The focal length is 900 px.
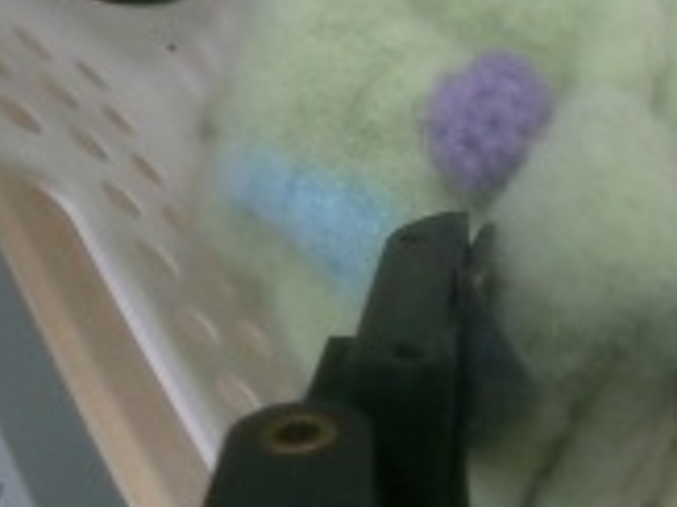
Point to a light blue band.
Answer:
(296, 209)

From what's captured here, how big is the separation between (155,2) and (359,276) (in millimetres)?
43

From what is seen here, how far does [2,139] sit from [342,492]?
0.374ft

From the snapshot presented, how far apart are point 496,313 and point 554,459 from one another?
0.018m

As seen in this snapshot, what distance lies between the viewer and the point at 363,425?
0.227ft

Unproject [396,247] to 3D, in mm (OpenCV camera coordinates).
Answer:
(6, -1, 90)

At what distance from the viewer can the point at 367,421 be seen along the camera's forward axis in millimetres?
70

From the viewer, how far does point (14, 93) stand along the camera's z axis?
0.172m

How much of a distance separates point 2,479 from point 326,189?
0.153 feet

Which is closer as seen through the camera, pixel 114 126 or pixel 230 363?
pixel 230 363

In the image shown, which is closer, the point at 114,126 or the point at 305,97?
the point at 305,97

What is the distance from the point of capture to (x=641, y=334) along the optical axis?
8.1cm

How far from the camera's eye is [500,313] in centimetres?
8.6

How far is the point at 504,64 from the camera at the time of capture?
9.7 cm

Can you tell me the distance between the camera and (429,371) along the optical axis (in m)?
0.071

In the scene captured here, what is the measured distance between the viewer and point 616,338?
0.266 feet

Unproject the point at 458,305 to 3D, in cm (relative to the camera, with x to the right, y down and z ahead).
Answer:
(1.1, 0.5, 8.1)

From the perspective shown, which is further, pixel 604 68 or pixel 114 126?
pixel 114 126

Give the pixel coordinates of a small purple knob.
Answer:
(492, 118)
